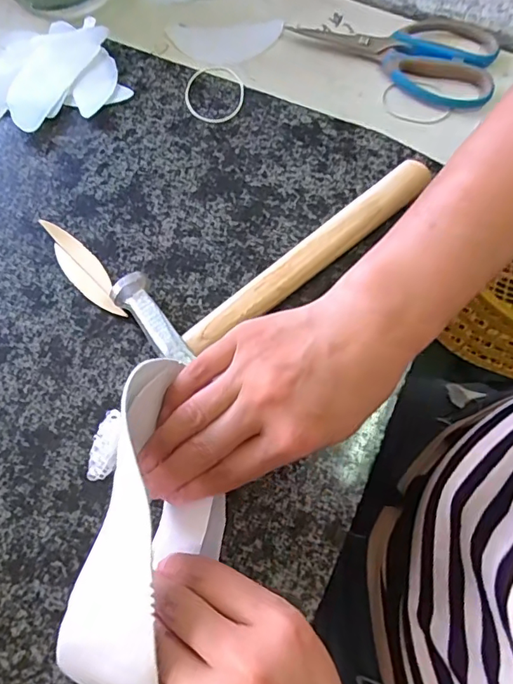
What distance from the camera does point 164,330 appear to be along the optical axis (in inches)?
12.34

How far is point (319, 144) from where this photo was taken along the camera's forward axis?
41.3 cm

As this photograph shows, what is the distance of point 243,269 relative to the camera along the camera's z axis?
1.197 ft

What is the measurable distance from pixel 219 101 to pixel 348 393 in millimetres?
293

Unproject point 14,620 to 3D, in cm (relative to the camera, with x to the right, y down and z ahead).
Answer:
(-14.2, 16.2, 26.4)

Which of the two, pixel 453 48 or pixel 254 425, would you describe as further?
pixel 453 48

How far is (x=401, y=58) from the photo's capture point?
0.471 m

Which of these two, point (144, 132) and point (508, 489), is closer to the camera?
point (508, 489)

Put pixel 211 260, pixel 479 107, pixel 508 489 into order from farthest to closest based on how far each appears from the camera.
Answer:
pixel 479 107 → pixel 211 260 → pixel 508 489

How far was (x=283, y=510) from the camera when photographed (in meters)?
0.309

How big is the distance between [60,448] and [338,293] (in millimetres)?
198

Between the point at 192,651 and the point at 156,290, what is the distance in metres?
0.225

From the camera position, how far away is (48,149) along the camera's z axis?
38.4 cm

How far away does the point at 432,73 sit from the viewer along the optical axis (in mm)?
475

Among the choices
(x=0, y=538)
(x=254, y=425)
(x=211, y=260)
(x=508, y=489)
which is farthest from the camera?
(x=211, y=260)

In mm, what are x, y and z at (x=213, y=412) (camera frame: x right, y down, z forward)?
(-25, 36, 252)

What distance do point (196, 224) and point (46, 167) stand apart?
137mm

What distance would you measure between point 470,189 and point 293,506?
202 mm

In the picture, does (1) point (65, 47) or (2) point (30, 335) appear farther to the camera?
(1) point (65, 47)

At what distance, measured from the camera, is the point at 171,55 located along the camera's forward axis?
1.536 feet

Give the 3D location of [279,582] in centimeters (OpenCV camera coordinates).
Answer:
(0.9, 14.0, 29.5)

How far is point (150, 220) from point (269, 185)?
9.9cm

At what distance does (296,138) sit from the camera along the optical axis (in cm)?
41.4
